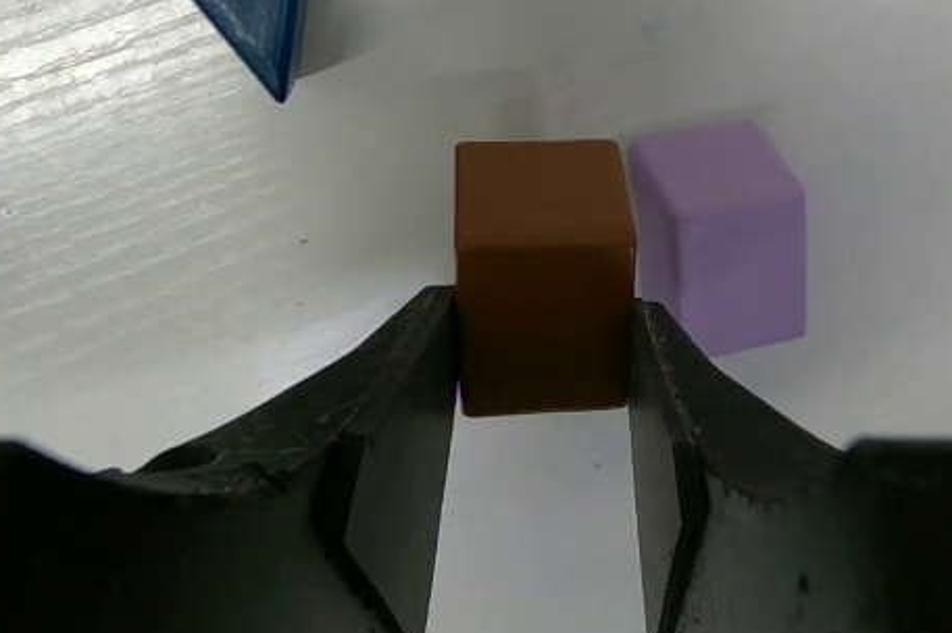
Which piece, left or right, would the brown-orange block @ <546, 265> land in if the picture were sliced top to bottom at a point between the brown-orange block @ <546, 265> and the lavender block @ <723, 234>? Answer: Left.
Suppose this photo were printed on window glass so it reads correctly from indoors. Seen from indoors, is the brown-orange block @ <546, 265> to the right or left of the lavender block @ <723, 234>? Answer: Left.
